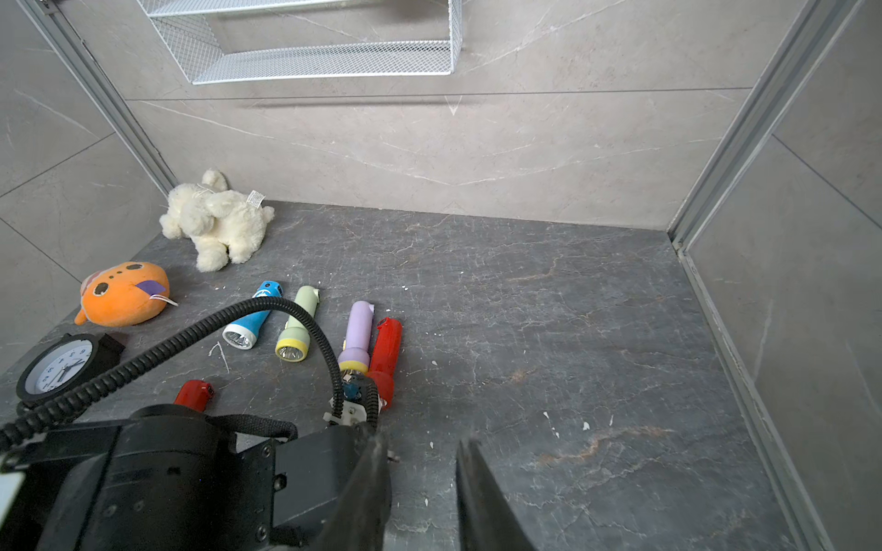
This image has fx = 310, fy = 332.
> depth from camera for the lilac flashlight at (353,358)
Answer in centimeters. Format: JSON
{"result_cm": 42.7}
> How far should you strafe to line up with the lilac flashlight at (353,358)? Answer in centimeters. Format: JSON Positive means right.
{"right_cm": -10.1}
